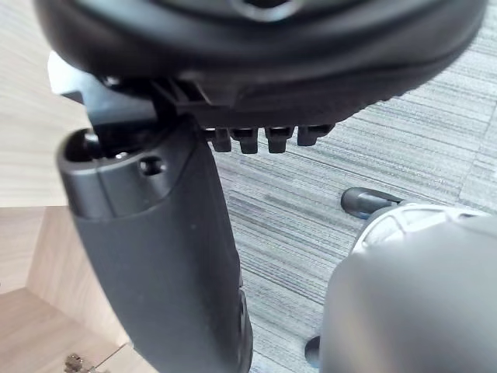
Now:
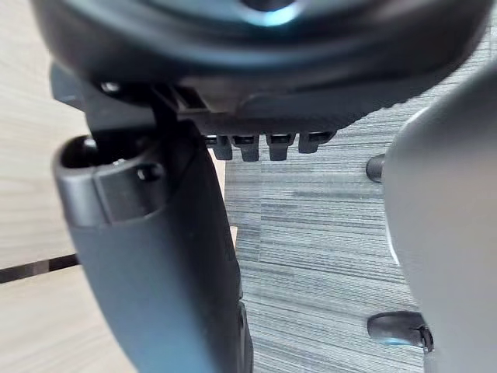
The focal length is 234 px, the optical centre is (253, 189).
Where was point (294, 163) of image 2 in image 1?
[277, 166]
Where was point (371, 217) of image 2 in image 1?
[331, 243]
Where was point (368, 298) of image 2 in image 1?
[302, 317]
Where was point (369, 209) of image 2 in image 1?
[331, 235]
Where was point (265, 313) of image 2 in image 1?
hidden
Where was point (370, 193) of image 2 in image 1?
[338, 220]
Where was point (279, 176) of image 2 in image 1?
[257, 175]
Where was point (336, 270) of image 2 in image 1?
[282, 282]
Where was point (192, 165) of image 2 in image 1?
on the gripper
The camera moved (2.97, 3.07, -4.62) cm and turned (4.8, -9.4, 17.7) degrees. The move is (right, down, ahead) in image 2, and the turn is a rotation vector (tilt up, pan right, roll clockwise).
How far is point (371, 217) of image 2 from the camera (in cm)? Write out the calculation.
Same point in image 1: (331, 243)
Lens distortion: small
Corrected for the turn = (331, 243) rotated by (-4.8, 9.4, -17.7) degrees = (396, 234)
Disparity in x = 396 − 371 = 25 px
Pixels from centre = 396 − 253 = 143 px
Depth = (focal length × move right − pixels from centre × move ahead) / disparity = (234 × 2.97 − 143 × (-4.62)) / 25 = (694.98 − (-660.66)) / 25 = 1355.64 / 25 = 54.2 cm
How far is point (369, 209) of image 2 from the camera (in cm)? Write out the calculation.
Same point in image 1: (331, 235)
Lens distortion: small
Corrected for the turn = (331, 235) rotated by (-4.8, 9.4, -17.7) degrees = (393, 225)
Disparity in x = 393 − 369 = 24 px
Pixels from centre = 393 − 253 = 140 px
Depth = (focal length × move right − pixels from centre × move ahead) / disparity = (234 × 2.97 − 140 × (-4.62)) / 24 = (694.98 − (-646.8)) / 24 = 1341.78 / 24 = 55.9 cm
